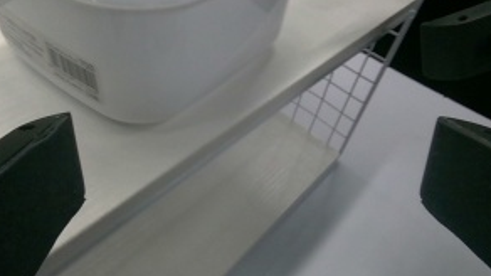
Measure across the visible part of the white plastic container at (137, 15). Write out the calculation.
Physical size ≈ 12.8 cm
Edge pixels: (2, 29), (278, 29)
Size in pixels = 278 − 2 = 276 px
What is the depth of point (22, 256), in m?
0.066
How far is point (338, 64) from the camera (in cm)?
21.3
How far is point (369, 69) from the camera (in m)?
0.549
